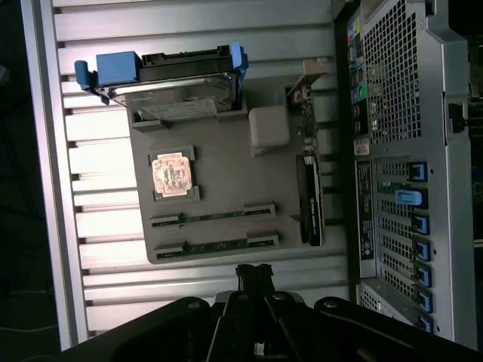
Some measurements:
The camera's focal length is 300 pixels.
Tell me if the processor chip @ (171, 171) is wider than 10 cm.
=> no
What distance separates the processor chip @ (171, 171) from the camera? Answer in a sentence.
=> Seen from the camera, the processor chip @ (171, 171) lies at a depth of 342 mm.
